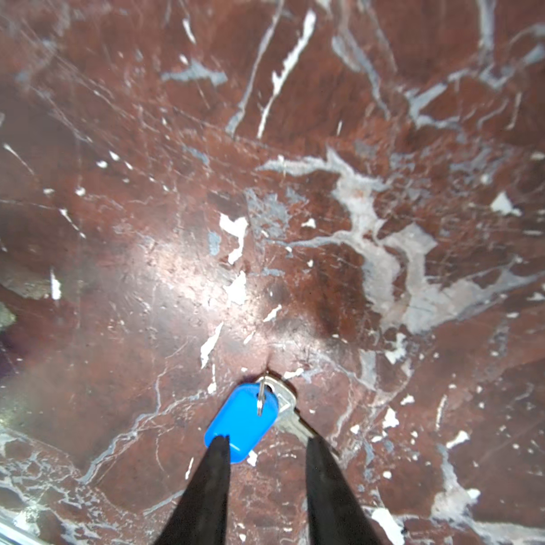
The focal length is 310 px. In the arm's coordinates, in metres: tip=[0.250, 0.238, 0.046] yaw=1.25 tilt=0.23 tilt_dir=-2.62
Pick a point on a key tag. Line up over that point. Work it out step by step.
Key tag: at (237, 423)
Where the gripper would land: (282, 372)
Offset right in the picture: about -0.019 m
Offset up in the picture: about -0.022 m
Picture right, in the arm's axes = (cos(yaw), sin(yaw)) = (cos(1.25), sin(1.25)) = (0.315, 0.949)
Picture up, in the arm's axes = (-sin(yaw), cos(yaw)) = (-0.949, 0.315)
Move = offset right * picture right + offset up * picture up = -0.019 * (0.315, 0.949) + (-0.022) * (-0.949, 0.315) = (0.015, -0.025) m
New position = tip + move = (0.250, 0.238) + (0.015, -0.025) = (0.265, 0.213) m
Length of the move = sqrt(0.015^2 + (-0.025)^2) = 0.029 m
Lined up before moving (within 0.02 m)? 0.029 >= 0.02, so no
